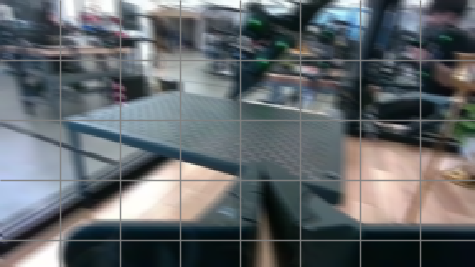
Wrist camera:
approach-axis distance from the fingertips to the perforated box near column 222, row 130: 0.183 metres
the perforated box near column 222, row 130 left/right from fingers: 0.031 metres left
